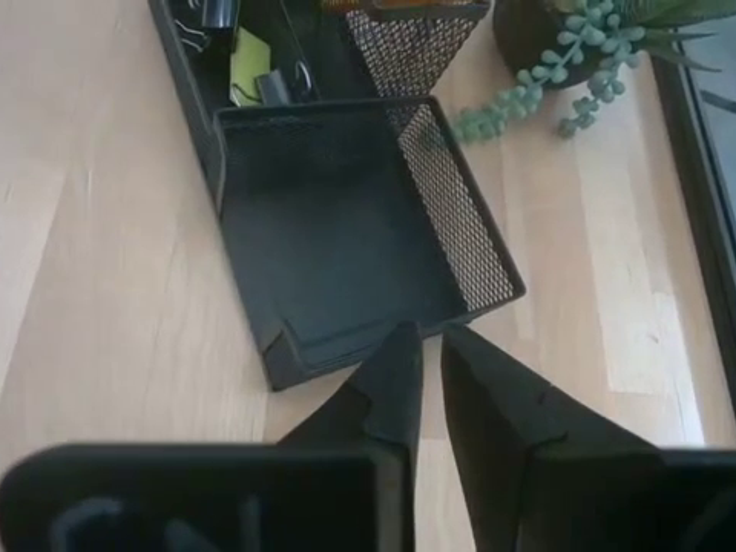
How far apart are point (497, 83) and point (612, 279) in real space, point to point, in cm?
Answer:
14.7cm.
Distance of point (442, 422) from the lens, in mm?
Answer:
227mm.
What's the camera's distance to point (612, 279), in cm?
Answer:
30.0cm.
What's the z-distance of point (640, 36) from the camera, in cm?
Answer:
28.2cm.
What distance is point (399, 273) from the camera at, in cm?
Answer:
24.6cm.
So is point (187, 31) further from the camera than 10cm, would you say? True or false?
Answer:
True.
